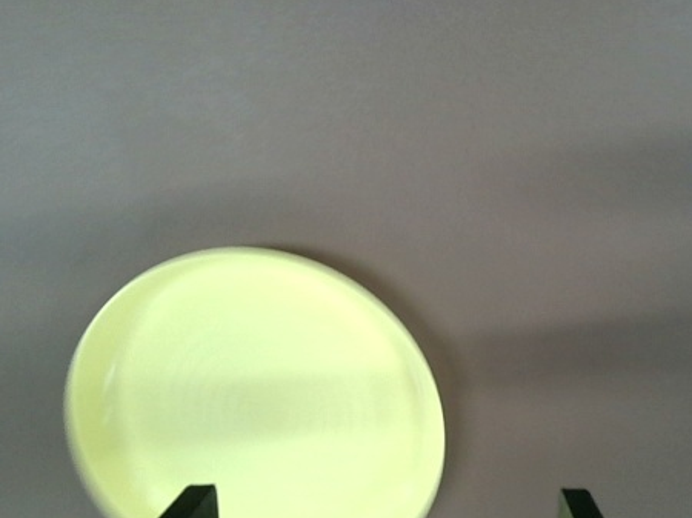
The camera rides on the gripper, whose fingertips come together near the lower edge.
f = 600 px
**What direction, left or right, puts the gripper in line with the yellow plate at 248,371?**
Left, as far as I can tell.

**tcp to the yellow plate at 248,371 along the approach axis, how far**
The yellow plate at 248,371: 13.0 cm.

